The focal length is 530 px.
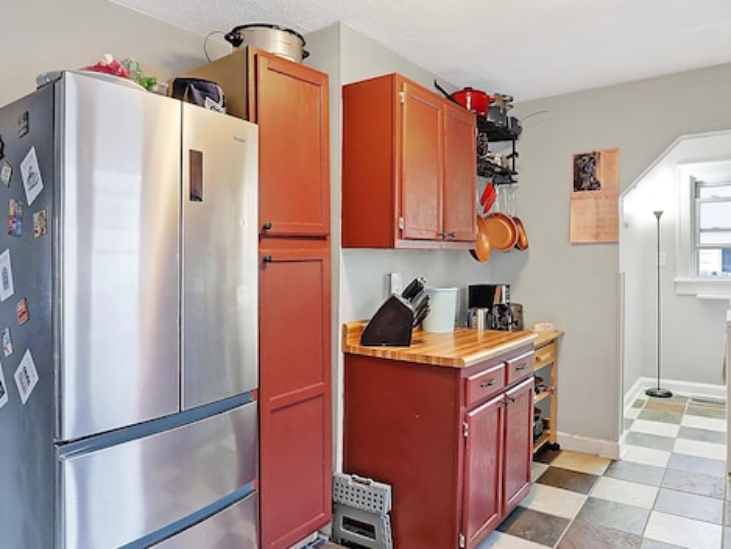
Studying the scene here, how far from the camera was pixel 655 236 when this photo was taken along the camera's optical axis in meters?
5.08

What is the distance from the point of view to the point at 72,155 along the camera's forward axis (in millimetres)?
1480

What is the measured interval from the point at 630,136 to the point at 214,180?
2.71 metres

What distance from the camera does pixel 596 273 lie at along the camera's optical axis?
3464mm

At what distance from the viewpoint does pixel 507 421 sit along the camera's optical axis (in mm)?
2545

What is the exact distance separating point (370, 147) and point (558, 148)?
169 centimetres

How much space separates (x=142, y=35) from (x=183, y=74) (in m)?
0.22

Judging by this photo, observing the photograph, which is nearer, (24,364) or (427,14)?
(24,364)

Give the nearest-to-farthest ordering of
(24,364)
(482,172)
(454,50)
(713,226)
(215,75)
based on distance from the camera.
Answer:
(24,364) < (215,75) < (454,50) < (482,172) < (713,226)

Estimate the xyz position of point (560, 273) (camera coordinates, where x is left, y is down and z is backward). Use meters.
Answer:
(-1.35, 0.00, -3.61)

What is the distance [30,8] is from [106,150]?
96 cm

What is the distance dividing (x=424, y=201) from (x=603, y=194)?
1484 mm

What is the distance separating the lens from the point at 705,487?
2992 millimetres

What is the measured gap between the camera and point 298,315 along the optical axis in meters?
2.30

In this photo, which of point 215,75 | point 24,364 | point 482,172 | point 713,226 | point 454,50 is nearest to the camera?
point 24,364

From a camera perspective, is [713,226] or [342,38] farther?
[713,226]

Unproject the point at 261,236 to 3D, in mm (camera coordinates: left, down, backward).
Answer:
(418, -153, -2140)

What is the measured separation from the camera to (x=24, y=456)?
160 centimetres

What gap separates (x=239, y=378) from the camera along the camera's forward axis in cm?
196

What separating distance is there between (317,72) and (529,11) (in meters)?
1.01

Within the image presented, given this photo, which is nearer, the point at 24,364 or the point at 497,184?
the point at 24,364

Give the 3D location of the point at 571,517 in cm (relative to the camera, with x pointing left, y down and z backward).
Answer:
(-106, 124, -267)

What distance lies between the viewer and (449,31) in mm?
2650
